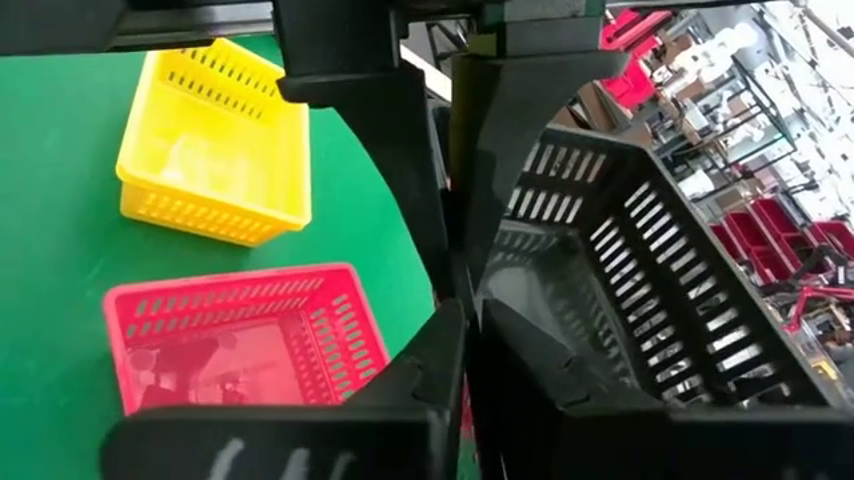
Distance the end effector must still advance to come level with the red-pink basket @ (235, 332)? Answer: Approximately 14.0 centimetres.
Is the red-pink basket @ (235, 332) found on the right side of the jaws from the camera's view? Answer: No.
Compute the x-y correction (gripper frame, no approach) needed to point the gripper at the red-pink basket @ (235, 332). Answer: 13.3 centimetres left; 9.4 centimetres down.
